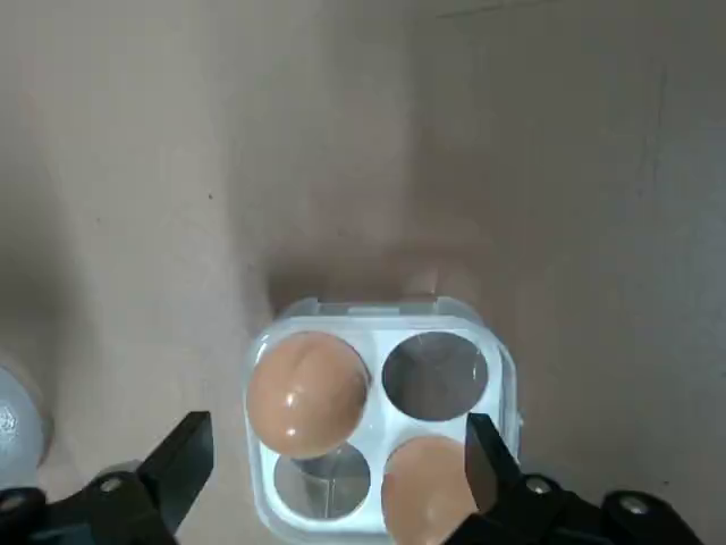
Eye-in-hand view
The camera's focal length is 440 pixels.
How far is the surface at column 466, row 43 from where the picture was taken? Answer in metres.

0.17 m

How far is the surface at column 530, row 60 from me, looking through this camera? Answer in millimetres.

168 mm

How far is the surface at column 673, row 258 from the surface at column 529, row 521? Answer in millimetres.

151 mm

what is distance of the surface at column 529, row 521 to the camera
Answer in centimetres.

8 cm

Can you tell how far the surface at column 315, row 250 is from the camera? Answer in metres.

0.19 m

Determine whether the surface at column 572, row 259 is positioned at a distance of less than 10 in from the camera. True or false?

true

